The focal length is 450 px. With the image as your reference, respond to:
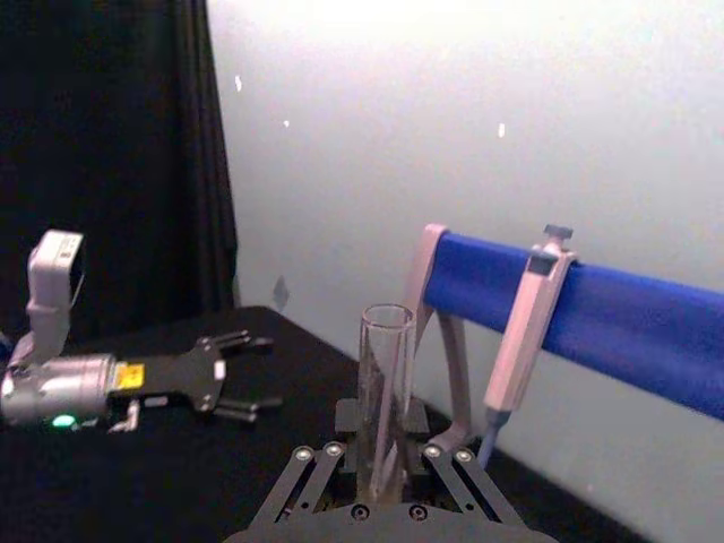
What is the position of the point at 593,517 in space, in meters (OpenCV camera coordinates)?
(0.229, 0.240, 0.431)

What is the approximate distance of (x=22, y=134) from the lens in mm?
781

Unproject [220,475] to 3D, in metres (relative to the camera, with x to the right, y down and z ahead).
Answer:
(-0.148, 0.216, 0.470)

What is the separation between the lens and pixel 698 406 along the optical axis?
0.25 m

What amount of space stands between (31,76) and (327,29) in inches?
21.41

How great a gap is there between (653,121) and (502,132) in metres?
0.14

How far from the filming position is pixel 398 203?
1.978 ft

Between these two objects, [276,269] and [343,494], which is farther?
[276,269]

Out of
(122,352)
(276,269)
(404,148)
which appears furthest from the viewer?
(276,269)

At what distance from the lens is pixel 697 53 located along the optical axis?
1.077ft

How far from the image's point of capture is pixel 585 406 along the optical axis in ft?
1.45

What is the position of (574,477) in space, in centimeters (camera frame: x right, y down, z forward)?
(22.5, 21.6, 46.2)

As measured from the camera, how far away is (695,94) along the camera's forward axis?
0.33 meters

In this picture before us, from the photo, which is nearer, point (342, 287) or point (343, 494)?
point (343, 494)

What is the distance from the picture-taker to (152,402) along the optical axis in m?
0.40

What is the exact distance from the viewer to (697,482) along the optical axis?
0.38m

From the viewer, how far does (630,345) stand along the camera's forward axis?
0.28 m

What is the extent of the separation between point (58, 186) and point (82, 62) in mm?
233

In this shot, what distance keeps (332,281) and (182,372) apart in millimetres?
378

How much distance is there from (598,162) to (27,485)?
2.082 feet

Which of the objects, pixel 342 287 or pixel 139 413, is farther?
pixel 342 287

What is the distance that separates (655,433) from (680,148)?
0.809 feet

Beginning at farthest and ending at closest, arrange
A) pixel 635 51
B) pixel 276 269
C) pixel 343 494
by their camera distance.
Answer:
1. pixel 276 269
2. pixel 635 51
3. pixel 343 494
